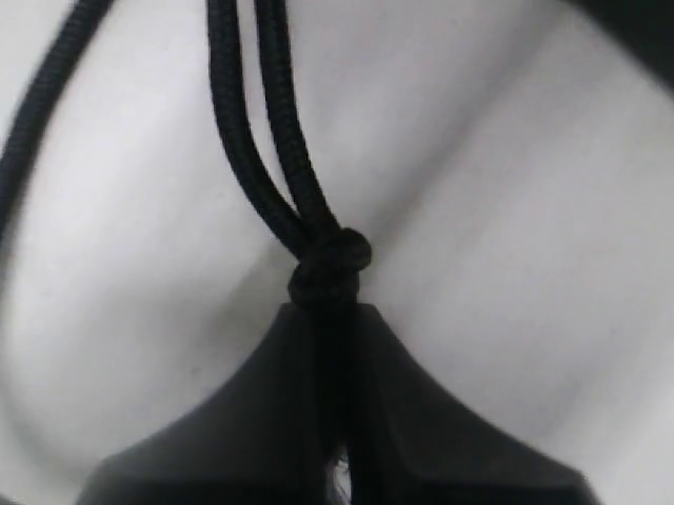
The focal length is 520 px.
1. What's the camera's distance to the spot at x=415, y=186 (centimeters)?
15.6 cm or so.
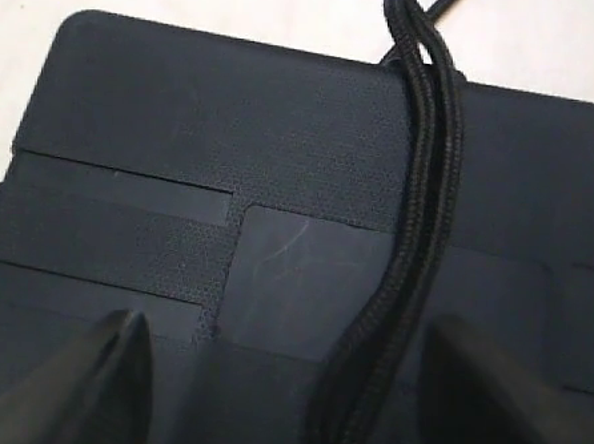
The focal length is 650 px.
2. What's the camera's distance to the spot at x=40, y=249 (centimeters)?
21.2 cm or so.
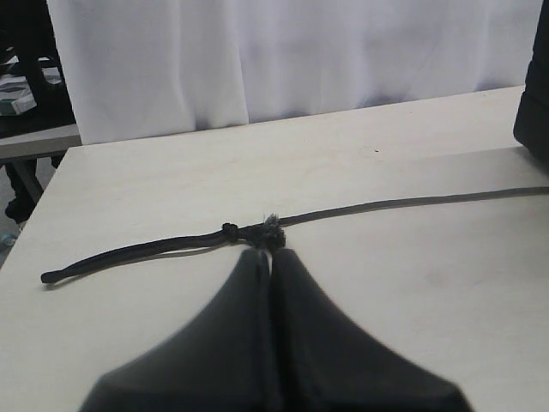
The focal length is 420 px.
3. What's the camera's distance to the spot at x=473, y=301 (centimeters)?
34.5 cm or so.
